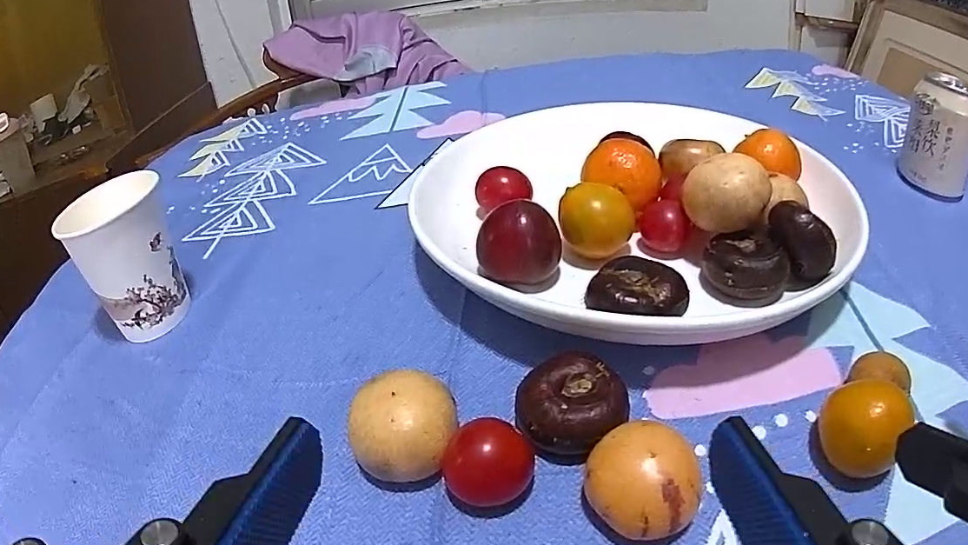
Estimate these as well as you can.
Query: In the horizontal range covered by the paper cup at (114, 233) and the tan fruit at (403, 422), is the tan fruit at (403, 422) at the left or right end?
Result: right
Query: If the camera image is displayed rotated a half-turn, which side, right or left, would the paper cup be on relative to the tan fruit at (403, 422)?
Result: right
